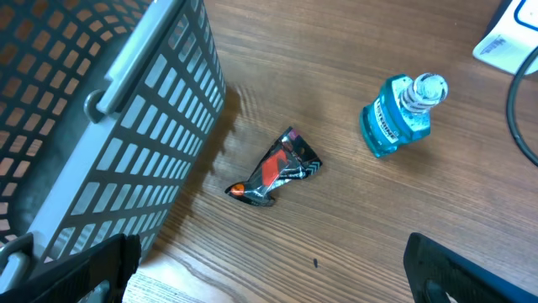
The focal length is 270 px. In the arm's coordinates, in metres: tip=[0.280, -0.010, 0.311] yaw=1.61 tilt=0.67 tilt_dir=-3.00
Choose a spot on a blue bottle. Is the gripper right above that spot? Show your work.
Blue bottle: at (395, 118)
Spot straight below the gripper: (286, 218)
Error right in the picture ≈ 0.125 m
Error up in the picture ≈ 0.113 m
Picture right, in the arm's axes = (cos(yaw), sin(yaw)) = (cos(1.61), sin(1.61)) = (-0.039, 0.999)
Picture up, in the arm's axes = (-sin(yaw), cos(yaw)) = (-0.999, -0.039)
Move = error right × picture right + error up × picture up = 0.125 × (-0.039, 0.999) + 0.113 × (-0.999, -0.039) = (-0.118, 0.120) m
Target = tip + move = (0.280, -0.010) + (-0.118, 0.120) = (0.162, 0.110) m
Length of the move = √((-0.118)² + 0.120²) = 0.168 m
Lined up (within 0.02 m)? 0.168 ≥ 0.02, so no
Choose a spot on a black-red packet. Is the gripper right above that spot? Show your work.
Black-red packet: at (290, 162)
Spot straight below the gripper: (286, 218)
Error right in the picture ≈ 0.007 m
Error up in the picture ≈ 0.082 m
Picture right, in the arm's axes = (cos(yaw), sin(yaw)) = (cos(1.61), sin(1.61)) = (-0.039, 0.999)
Picture up, in the arm's axes = (-sin(yaw), cos(yaw)) = (-0.999, -0.039)
Move = error right × picture right + error up × picture up = 0.007 × (-0.039, 0.999) + 0.082 × (-0.999, -0.039) = (-0.082, 0.004) m
Target = tip + move = (0.280, -0.010) + (-0.082, 0.004) = (0.198, -0.006) m
Length of the move = √((-0.082)² + 0.004²) = 0.082 m
Lined up (within 0.02 m)? 0.082 ≥ 0.02, so no
